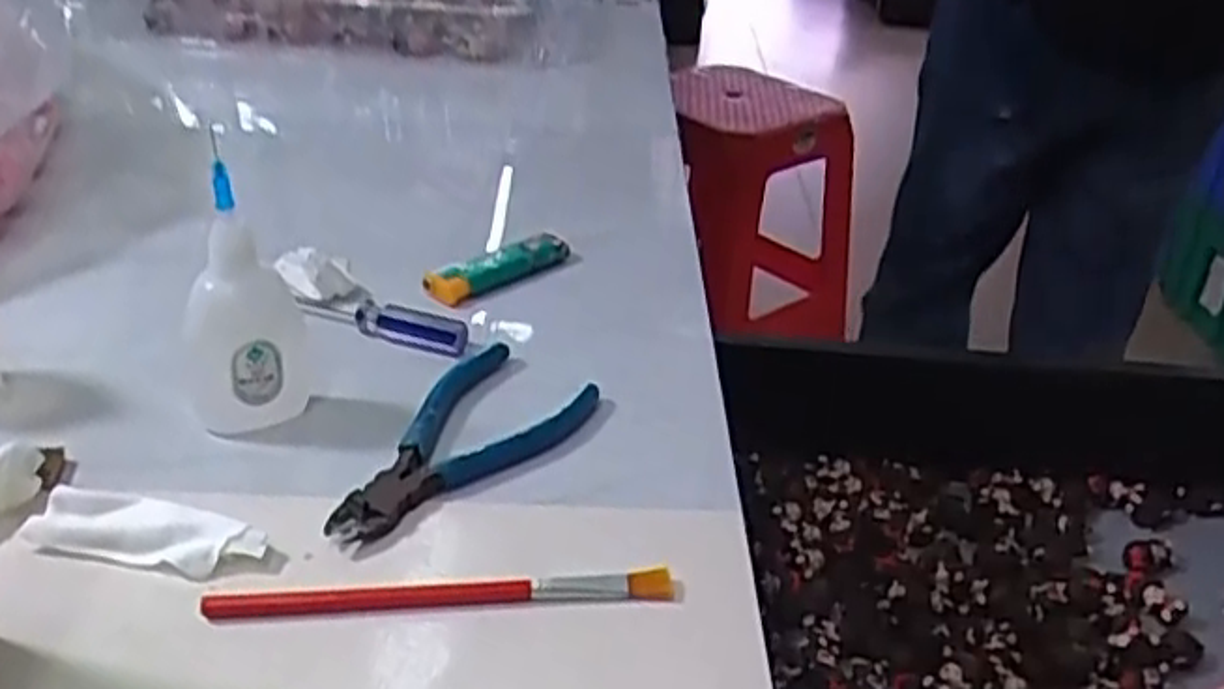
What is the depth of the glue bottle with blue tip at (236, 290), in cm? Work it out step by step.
Opposite edges: (212, 128), (253, 431)
True size parallel to the image plane ≈ 11.3 cm
Size in the image = √((253 − 212)² + (431 − 128)²) = 306 px
Focal length ≈ 1090 px
Depth = focal length × true size ÷ size in the image = 1090 × 11.3 ÷ 306 = 40.3 cm
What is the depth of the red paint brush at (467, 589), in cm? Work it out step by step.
Opposite edges: (199, 604), (676, 583)
True size parallel to the image plane ≈ 14.8 cm
Size in the image = √((676 − 199)² + (604 − 583)²) = 477 px
Depth = focal length × true size ÷ size in the image = 1090 × 14.8 ÷ 477 = 33.8 cm
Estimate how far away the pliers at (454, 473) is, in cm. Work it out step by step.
Opposite edges: (322, 531), (597, 386)
True size parallel to the image plane ≈ 11.6 cm
Size in the image = √((597 − 322)² + (531 − 386)²) = 311 px
Depth = focal length × true size ÷ size in the image = 1090 × 11.6 ÷ 311 = 40.7 cm
